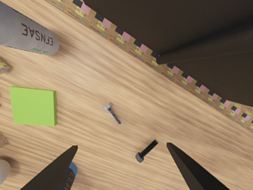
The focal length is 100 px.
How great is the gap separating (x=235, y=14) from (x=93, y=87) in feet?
1.667

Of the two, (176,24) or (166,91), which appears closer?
(166,91)

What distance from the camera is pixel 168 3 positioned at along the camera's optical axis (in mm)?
415

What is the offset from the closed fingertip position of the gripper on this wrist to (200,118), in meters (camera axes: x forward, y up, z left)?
(0.128, 0.001, -0.187)

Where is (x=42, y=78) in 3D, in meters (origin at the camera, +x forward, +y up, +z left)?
(0.189, 0.031, 0.162)

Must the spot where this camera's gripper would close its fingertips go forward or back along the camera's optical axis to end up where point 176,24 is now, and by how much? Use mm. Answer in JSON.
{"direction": "forward", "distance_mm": 386}

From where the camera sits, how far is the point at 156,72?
204mm

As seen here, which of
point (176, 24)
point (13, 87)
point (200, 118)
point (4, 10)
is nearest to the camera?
point (4, 10)

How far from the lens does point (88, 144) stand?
0.232 meters

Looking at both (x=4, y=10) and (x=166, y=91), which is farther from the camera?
(x=166, y=91)

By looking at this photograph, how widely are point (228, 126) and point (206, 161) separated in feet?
0.383

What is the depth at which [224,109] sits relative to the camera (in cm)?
124.0

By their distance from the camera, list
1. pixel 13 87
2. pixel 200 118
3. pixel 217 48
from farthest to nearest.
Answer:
pixel 217 48
pixel 200 118
pixel 13 87

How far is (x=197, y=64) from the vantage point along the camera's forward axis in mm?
753

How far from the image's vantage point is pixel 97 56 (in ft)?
0.616

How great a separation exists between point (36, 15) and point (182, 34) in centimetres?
62.7

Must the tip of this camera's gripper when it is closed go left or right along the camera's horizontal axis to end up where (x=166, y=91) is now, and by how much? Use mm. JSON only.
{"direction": "right", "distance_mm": 92}

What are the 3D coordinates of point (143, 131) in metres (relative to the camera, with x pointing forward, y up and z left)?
(0.236, -0.087, -0.040)

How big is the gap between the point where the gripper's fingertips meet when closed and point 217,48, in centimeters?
52.5

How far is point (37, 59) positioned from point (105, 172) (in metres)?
0.299

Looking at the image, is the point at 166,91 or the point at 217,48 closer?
the point at 166,91

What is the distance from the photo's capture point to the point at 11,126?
0.206 metres

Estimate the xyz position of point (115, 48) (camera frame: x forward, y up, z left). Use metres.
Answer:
(0.187, 0.088, 0.021)

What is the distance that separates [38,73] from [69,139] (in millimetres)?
151

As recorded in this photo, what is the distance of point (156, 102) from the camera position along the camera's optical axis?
221mm

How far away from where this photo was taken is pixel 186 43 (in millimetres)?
594

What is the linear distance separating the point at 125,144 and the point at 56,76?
0.212 metres
